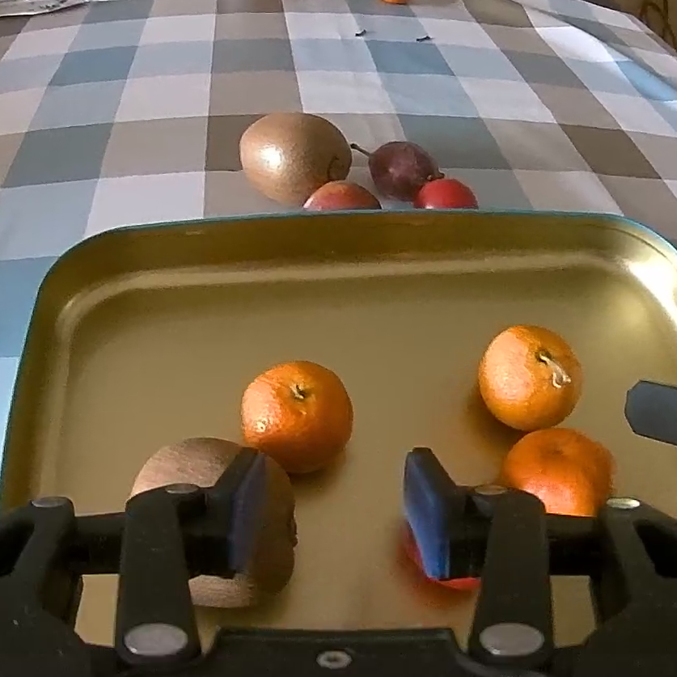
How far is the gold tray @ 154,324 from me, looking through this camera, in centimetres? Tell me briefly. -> 27 centimeters from the camera.
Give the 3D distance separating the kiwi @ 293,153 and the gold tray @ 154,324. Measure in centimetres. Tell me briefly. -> Somewhere around 11 centimeters.
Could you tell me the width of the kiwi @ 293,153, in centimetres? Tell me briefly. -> Just about 5 centimeters.
